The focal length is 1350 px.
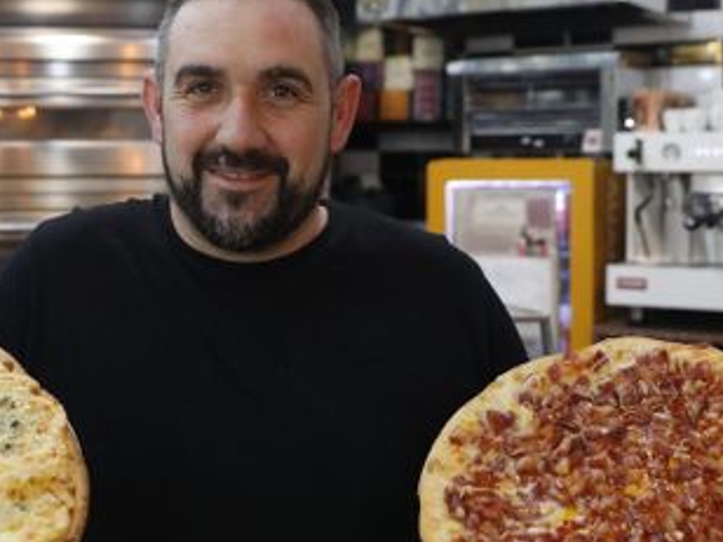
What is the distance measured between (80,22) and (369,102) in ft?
4.68

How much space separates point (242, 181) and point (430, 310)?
0.35 meters

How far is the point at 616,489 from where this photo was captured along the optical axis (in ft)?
5.08

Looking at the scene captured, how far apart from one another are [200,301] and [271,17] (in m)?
0.38

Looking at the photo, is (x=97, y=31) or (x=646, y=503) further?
(x=97, y=31)

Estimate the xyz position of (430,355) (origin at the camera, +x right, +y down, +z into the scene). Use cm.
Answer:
(9, 11, 182)

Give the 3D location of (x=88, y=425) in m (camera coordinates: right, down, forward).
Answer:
(-0.36, 0.20, 1.74)

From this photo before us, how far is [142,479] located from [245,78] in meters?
0.52

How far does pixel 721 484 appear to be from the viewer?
5.05 ft

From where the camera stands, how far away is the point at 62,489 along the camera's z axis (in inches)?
55.5

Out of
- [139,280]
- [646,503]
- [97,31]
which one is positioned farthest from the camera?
[97,31]

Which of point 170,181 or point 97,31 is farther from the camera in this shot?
point 97,31

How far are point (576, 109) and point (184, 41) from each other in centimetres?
380

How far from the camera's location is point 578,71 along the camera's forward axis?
5.33m

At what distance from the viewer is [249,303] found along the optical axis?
1.78 meters

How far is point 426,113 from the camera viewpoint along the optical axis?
5958mm

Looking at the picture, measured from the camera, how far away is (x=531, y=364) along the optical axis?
5.51 feet

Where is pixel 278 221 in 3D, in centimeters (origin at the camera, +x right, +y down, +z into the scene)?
(-11, -6, 171)

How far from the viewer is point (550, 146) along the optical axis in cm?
534

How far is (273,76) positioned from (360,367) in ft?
1.31

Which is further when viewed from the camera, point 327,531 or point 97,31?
point 97,31

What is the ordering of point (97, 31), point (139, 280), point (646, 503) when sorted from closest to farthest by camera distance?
point (646, 503), point (139, 280), point (97, 31)

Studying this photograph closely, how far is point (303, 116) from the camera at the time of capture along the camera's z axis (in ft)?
5.58
